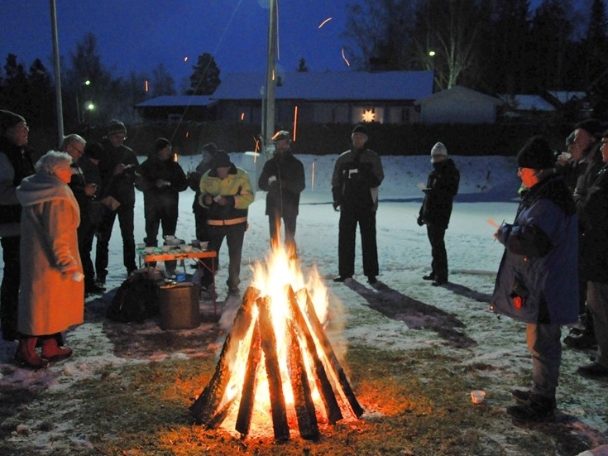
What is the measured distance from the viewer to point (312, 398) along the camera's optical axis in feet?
15.1

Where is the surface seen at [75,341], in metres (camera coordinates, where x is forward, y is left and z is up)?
(6.41, 2.38, -1.18)

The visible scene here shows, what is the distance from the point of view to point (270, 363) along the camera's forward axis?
4462 millimetres

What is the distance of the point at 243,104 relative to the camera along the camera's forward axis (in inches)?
1682

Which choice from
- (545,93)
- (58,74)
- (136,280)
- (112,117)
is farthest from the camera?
(112,117)

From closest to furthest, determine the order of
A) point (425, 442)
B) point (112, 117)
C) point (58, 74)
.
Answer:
point (425, 442) → point (58, 74) → point (112, 117)

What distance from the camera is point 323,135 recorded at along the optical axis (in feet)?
110

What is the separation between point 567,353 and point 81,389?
181 inches

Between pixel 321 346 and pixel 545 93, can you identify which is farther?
pixel 545 93

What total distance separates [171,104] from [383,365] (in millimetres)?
51471

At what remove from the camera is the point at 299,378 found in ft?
14.7

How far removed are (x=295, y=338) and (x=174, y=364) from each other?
66.2 inches

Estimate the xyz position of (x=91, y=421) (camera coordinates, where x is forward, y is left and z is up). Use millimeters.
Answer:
(4564, 1579, -1438)

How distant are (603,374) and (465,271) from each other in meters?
4.22

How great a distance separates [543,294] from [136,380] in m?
3.45

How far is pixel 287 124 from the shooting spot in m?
40.7

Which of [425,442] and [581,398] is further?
[581,398]

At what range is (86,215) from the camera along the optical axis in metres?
7.78

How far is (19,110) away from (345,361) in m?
53.7

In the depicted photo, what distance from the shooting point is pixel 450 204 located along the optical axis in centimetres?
895

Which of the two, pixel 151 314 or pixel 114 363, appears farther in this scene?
pixel 151 314

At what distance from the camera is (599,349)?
219 inches

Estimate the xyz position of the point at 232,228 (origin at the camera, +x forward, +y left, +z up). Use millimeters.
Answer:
(8238, 965, -11)
